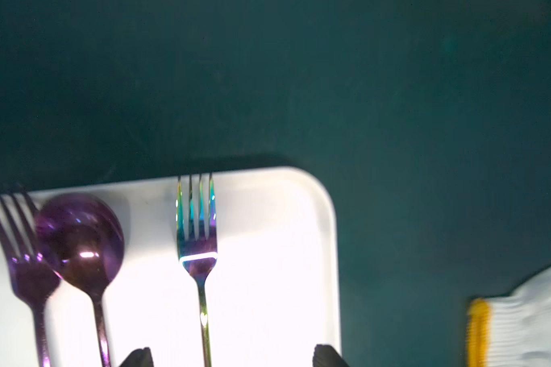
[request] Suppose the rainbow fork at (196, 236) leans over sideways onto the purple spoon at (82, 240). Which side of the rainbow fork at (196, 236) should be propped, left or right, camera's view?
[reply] Left.
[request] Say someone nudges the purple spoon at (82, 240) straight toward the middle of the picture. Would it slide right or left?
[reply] Right.
